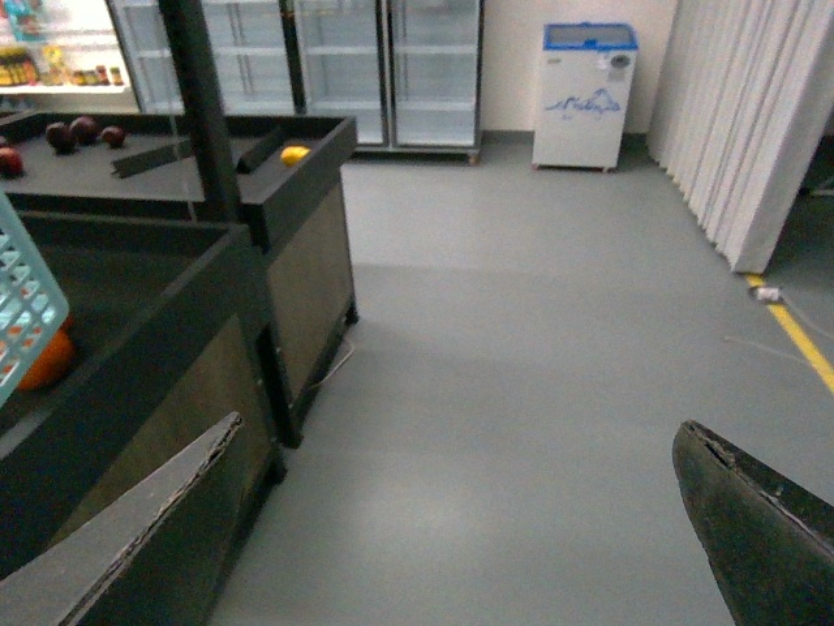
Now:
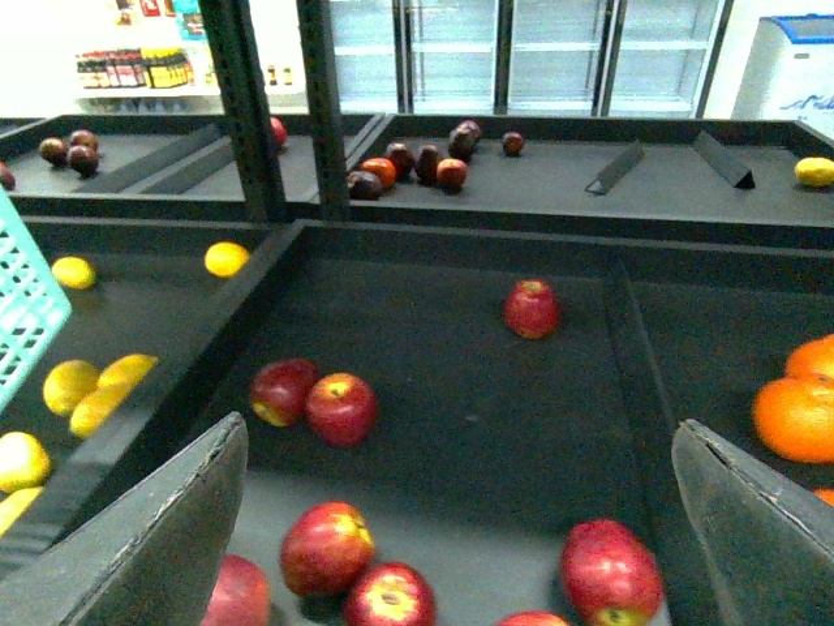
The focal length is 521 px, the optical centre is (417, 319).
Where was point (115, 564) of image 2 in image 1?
on the gripper
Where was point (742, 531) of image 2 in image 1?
on the gripper
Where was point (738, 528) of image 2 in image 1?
on the gripper
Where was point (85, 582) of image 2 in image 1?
on the gripper
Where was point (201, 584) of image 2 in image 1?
on the gripper
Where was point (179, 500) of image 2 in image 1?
on the gripper
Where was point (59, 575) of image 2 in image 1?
on the gripper
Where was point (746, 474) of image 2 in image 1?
on the gripper
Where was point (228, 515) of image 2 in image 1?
on the gripper
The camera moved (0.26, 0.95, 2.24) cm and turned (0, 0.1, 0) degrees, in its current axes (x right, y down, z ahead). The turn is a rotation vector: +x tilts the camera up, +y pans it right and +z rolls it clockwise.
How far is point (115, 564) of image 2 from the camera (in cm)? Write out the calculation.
In image 1: it moves with the camera, so can't triangulate
Depth by eye ≈ 6.3 cm
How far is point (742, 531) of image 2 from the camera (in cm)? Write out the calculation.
In image 1: it moves with the camera, so can't triangulate
Depth by eye ≈ 8.1 cm
